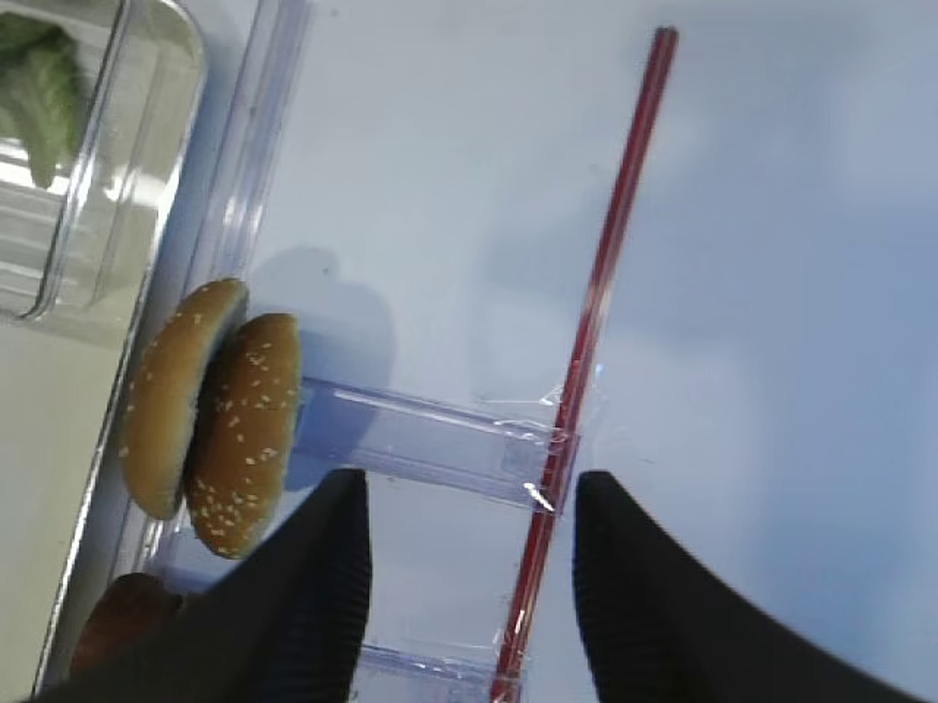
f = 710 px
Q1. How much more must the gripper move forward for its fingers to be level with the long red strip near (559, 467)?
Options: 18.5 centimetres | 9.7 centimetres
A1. 18.5 centimetres

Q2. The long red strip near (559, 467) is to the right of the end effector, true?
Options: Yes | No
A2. Yes

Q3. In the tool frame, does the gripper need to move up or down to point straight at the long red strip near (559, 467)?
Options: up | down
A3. down

